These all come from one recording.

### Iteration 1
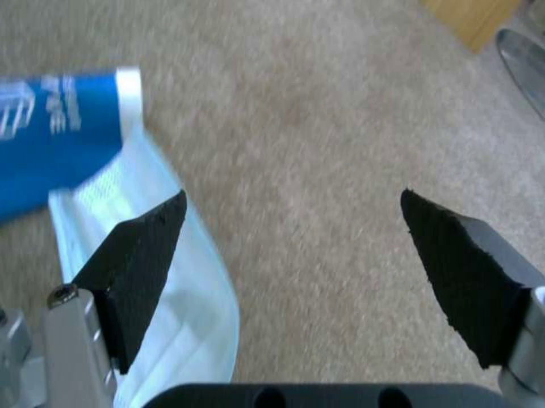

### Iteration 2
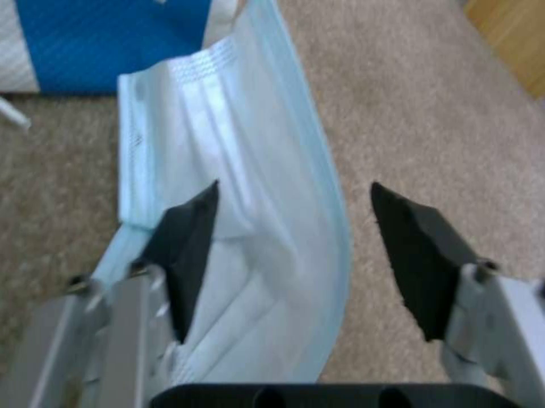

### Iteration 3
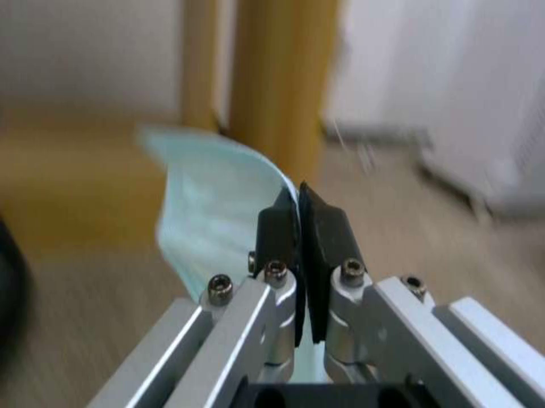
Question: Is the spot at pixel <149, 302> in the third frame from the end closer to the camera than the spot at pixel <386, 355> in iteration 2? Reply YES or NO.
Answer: YES

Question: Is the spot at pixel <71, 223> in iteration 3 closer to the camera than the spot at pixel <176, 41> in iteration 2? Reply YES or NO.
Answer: NO

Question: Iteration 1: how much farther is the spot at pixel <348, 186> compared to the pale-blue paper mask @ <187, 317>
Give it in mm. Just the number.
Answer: 133

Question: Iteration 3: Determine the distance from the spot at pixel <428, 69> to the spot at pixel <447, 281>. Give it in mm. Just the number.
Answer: 1174

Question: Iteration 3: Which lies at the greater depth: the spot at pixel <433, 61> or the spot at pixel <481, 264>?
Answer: spot at pixel <433, 61>

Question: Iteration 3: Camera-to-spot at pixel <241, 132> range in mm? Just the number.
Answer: 573

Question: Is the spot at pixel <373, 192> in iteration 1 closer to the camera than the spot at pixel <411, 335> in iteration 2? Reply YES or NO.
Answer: NO

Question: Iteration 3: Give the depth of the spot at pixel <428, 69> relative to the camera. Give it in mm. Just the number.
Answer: 1436

